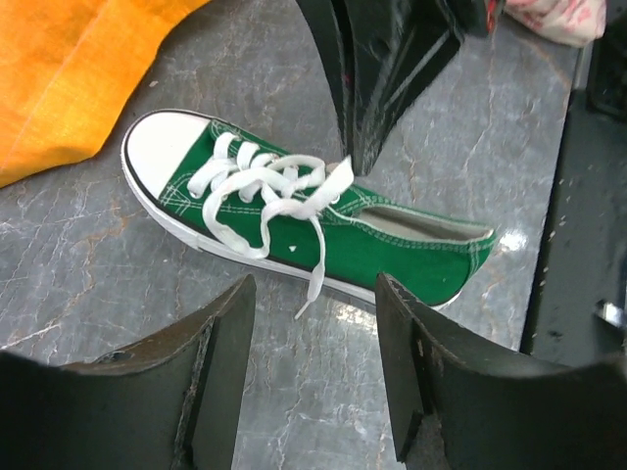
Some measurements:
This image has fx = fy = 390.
1. If the gripper sweeps from the far right of the camera view to the far left, does it pass the green canvas sneaker after or before passing its current position?
(A) after (B) before
A
2. If I widen the canvas only on the side opposite where the green canvas sneaker lies relative to the gripper, do I extend the right or left edge?
(A) left (B) right
B
